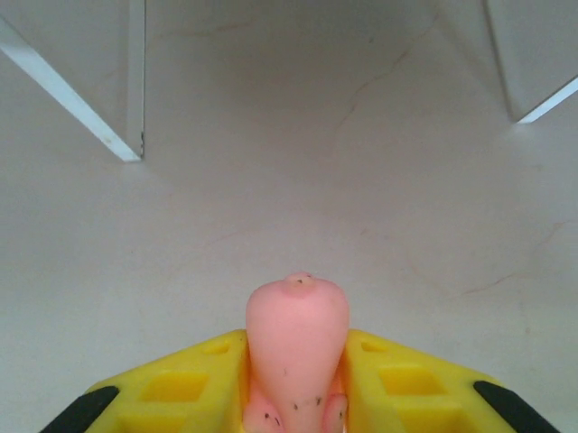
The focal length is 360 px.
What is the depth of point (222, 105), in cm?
26.1
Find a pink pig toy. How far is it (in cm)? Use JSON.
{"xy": [298, 315], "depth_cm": 8.0}
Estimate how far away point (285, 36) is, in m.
0.274
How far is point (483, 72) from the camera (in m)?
0.269
